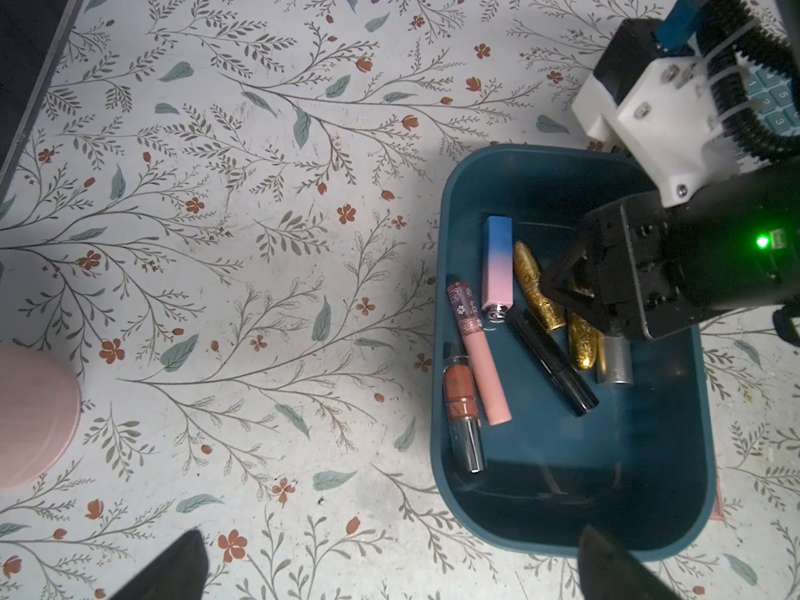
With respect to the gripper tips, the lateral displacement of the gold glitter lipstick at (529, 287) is 11 cm right.
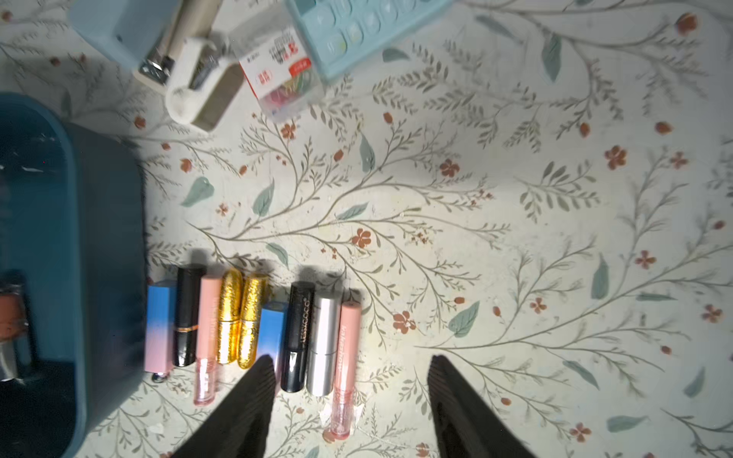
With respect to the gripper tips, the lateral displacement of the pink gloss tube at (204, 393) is 13 cm left.
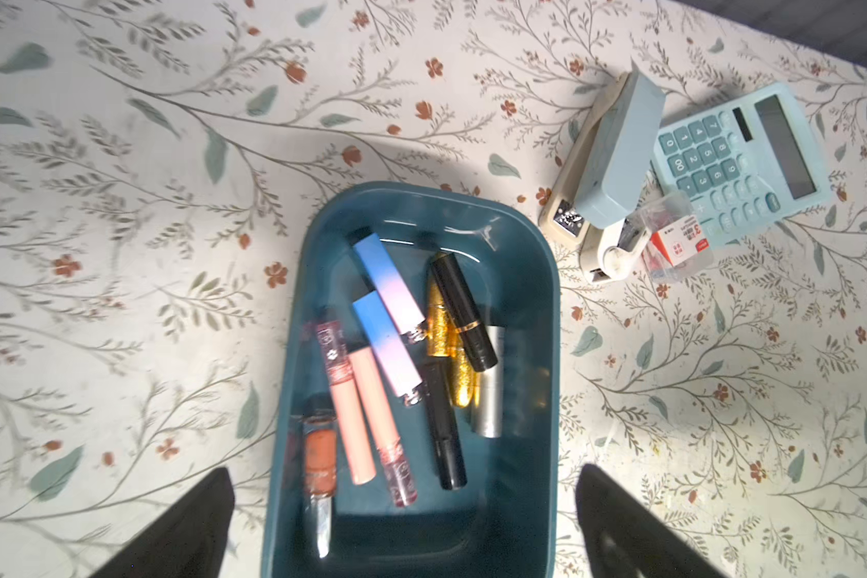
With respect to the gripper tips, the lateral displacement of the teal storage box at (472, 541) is 5 cm right.
